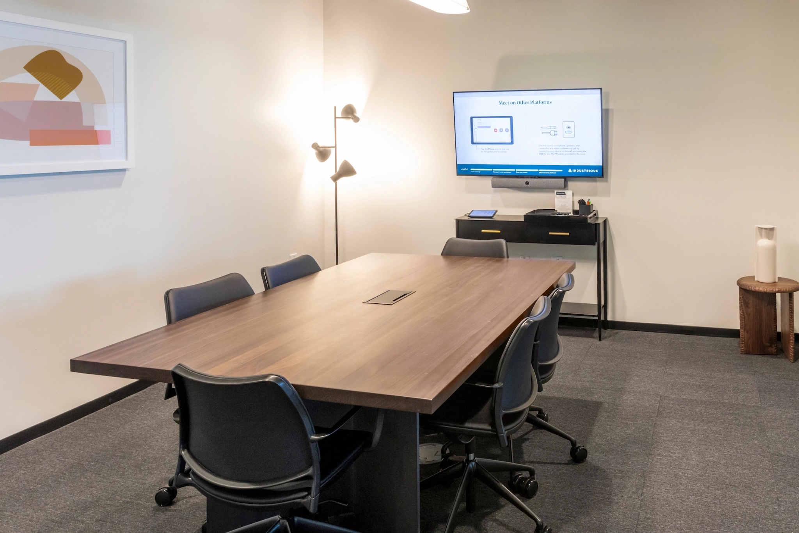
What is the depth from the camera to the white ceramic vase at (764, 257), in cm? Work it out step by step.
Edges: (766, 225), (766, 282)
True span across the view ≈ 40.0 cm
Apparent span = 282 - 225 = 57 px
Focal length ≈ 670 px
Distance = focal length · true span / apparent span = 670 · 40.0 / 57 = 470.2 cm
